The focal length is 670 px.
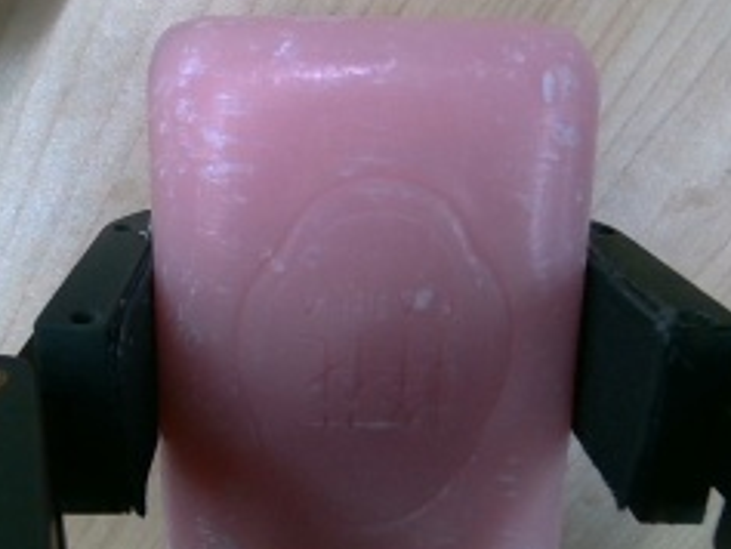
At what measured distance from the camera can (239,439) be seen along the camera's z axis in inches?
2.94

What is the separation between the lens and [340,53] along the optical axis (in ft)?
0.22

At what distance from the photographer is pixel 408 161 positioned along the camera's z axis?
0.07m

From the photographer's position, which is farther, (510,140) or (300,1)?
(300,1)

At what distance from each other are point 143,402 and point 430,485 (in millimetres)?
34

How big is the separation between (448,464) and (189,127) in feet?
0.15

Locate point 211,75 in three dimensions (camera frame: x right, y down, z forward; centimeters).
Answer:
(-1.6, -2.1, 6.7)

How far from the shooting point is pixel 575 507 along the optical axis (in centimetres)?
13.1

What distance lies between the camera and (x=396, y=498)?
7.7 cm

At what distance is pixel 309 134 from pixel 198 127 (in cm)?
1.2

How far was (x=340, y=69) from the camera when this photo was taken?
68mm

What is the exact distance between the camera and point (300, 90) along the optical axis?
6.8cm

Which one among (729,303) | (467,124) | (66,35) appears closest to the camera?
(467,124)

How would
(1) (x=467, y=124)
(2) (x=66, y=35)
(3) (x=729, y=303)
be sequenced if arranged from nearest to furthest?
(1) (x=467, y=124) → (2) (x=66, y=35) → (3) (x=729, y=303)

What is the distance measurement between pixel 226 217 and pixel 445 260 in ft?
0.08

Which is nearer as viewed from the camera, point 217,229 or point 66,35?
point 217,229

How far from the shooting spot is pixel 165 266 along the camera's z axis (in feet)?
0.24

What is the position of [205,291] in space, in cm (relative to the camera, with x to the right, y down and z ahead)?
(-1.8, 0.2, 7.1)

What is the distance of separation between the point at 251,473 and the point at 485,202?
4.0 centimetres

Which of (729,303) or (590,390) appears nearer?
(590,390)

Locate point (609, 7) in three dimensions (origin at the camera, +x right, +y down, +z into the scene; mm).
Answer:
(37, -41, 107)

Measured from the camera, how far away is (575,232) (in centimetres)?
7.6

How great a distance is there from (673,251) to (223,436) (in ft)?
0.27
